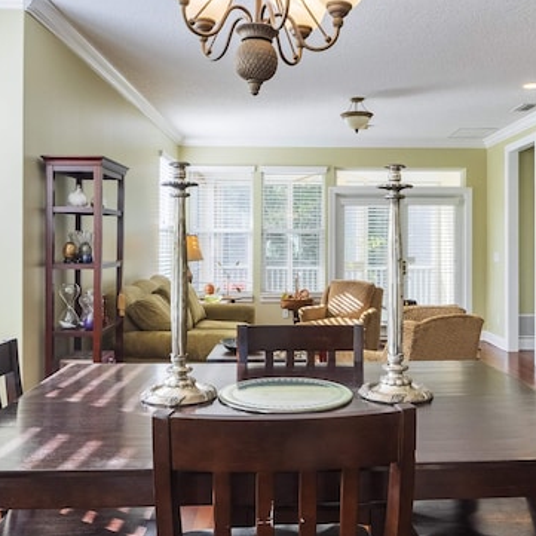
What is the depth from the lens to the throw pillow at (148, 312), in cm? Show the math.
Edges: (125, 312), (170, 312)
Physical size parallel to the image plane: about 32.7 cm
Size in pixels = 170 - 125 = 45 px
Focal length: about 560 px
Depth = focal length * physical size / size in pixels = 560 * 32.7 / 45 = 406.9 cm
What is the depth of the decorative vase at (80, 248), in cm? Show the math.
Edges: (80, 230), (80, 262)
Physical size parallel to the image plane: about 18.4 cm
Size in pixels = 262 - 230 = 32 px
Depth = focal length * physical size / size in pixels = 560 * 18.4 / 32 = 322.0 cm
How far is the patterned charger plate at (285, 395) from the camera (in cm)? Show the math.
Edges: (217, 395), (354, 395)
Physical size parallel to the image plane: about 37.4 cm
Size in pixels = 354 - 217 = 137 px
Depth = focal length * physical size / size in pixels = 560 * 37.4 / 137 = 152.9 cm
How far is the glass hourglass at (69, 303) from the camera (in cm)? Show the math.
Edges: (69, 283), (70, 329)
Physical size parallel to the image plane: about 26.1 cm
Size in pixels = sqrt((70 - 69)^2 + (329 - 283)^2) = 46 px
Depth = focal length * physical size / size in pixels = 560 * 26.1 / 46 = 317.7 cm
